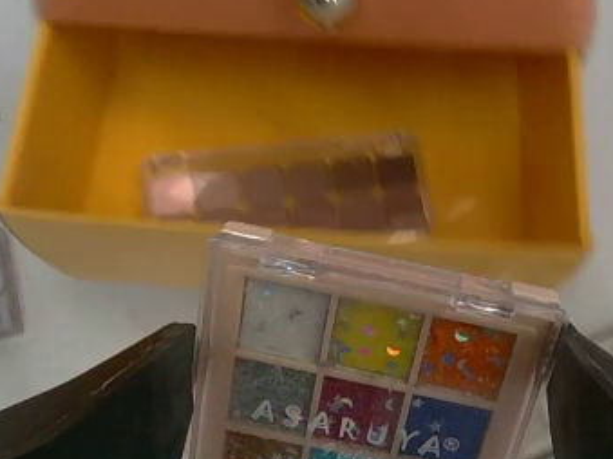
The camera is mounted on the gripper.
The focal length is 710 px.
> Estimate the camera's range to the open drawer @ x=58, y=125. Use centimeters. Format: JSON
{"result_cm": 30.5}
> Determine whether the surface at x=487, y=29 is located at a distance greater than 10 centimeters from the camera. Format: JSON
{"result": true}
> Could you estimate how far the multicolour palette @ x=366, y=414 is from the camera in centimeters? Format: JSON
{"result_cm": 14.6}
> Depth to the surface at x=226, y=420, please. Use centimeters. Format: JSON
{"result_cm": 15.2}
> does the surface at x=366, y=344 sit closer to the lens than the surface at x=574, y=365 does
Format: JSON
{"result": false}
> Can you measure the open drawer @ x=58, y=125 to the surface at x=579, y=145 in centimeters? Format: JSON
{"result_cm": 21.1}
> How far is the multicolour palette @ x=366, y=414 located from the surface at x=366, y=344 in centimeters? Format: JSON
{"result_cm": 1.7}
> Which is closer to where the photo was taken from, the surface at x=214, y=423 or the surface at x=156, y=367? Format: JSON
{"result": "surface at x=156, y=367"}
